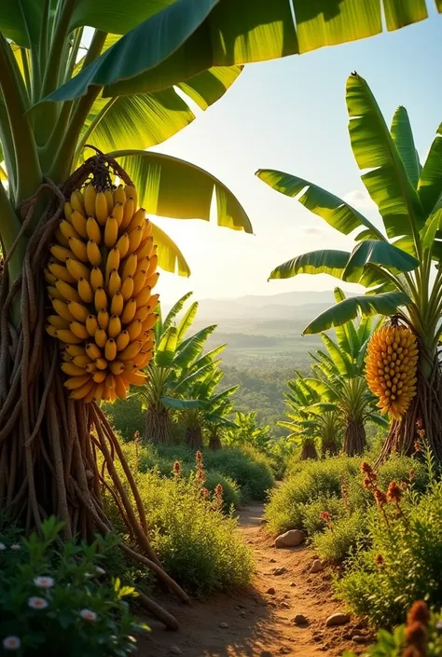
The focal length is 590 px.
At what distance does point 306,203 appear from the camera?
8.93m

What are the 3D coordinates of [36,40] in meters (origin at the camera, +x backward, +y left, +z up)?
(-4.32, 1.34, 2.10)

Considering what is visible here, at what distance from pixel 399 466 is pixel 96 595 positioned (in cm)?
592

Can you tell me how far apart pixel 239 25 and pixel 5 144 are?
177 centimetres

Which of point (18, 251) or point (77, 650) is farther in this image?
point (18, 251)

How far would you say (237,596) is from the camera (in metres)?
5.05

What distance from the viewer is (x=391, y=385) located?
8.25m

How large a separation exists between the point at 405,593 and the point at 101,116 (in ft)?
12.7

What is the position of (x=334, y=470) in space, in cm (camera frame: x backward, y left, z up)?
(-959, -184, -230)

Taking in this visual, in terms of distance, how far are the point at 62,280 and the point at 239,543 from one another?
3.19m

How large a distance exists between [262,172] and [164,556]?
629cm

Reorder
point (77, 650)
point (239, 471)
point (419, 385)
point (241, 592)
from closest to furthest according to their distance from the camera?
point (77, 650), point (241, 592), point (419, 385), point (239, 471)

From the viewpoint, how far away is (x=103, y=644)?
7.23 ft

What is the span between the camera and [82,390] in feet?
12.4

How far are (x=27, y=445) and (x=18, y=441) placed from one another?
0.62ft

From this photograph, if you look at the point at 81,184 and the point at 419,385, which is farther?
the point at 419,385

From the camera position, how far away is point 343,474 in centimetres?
886

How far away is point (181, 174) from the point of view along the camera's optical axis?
5547mm

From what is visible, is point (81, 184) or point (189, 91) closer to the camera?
point (81, 184)

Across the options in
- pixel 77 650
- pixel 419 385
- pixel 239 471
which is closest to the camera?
pixel 77 650

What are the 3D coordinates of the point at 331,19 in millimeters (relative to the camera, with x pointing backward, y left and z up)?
(-3715, -694, 1945)

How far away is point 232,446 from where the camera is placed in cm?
2206

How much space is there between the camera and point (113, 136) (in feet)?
18.9
